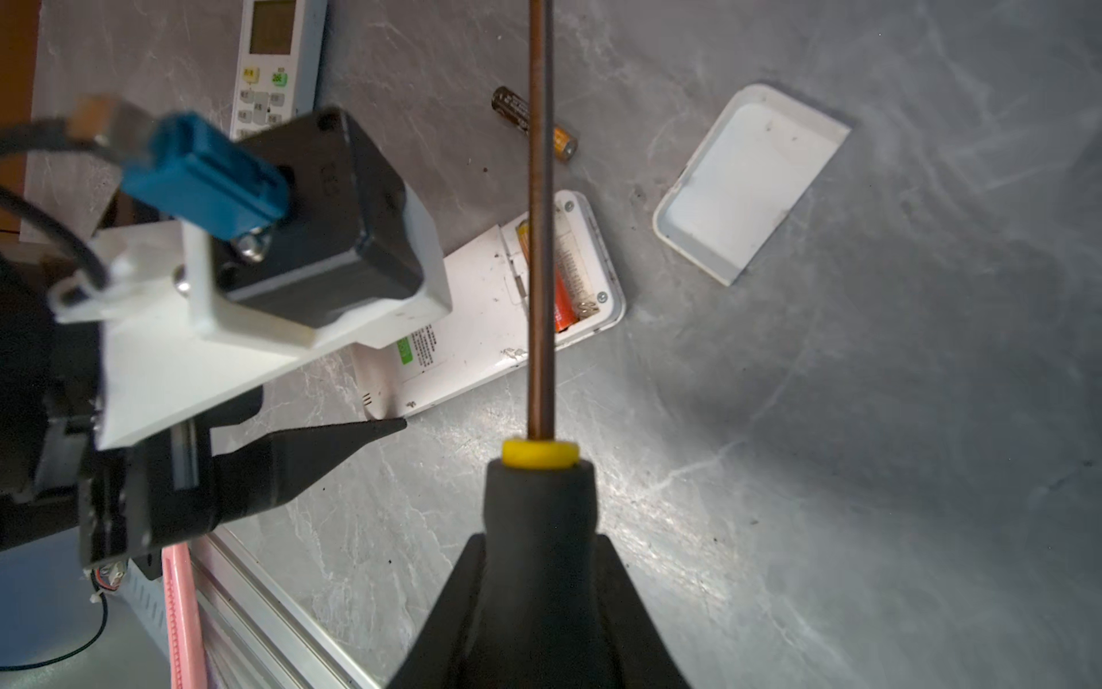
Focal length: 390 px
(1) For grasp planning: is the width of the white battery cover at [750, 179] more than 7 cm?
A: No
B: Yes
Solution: A
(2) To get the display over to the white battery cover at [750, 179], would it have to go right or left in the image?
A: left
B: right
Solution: B
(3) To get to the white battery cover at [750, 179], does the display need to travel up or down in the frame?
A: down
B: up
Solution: A
